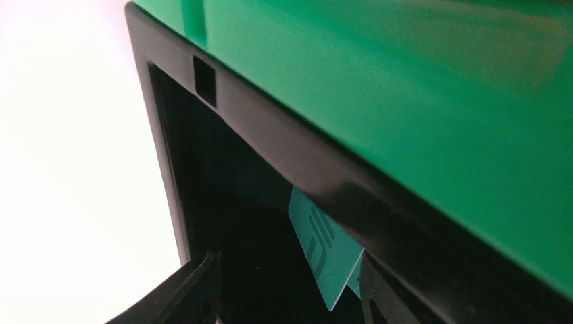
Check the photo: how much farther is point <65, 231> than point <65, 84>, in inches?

1.8

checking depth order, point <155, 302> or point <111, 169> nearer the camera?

point <155, 302>

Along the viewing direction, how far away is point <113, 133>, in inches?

8.5

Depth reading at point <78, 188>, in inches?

8.5

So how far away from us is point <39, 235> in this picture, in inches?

8.4

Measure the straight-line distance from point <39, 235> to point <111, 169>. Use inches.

2.7

